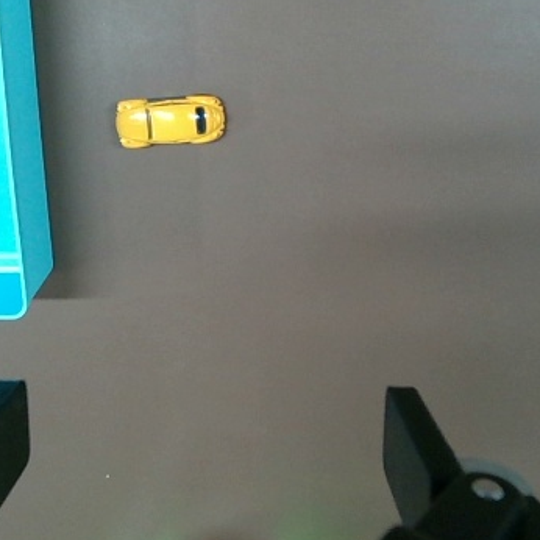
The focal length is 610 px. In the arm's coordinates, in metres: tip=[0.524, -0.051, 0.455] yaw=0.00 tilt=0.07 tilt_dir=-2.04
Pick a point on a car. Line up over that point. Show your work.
Car: at (170, 124)
Going straight down, the gripper lands at: (250, 184)
Gap right in the image ~ -0.073 m
Gap up in the image ~ 0.065 m
Image right, in the arm's axes = (cos(yaw), sin(yaw)) = (cos(0.00), sin(0.00)) = (1.000, 0.000)
Image up, in the arm's axes = (-sin(yaw), cos(yaw)) = (0.000, 1.000)
Move = gap right * image right + gap up * image up = -0.073 * (1.000, 0.000) + 0.065 * (0.000, 1.000) = (-0.073, 0.065) m
Target = tip + move = (0.524, -0.051) + (-0.073, 0.065) = (0.451, 0.014) m
Distance to move = sqrt((-0.073)**2 + 0.065**2) = 0.098 m
Lined up to begin with (within 0.02 m)? 0.098 >= 0.02, so no
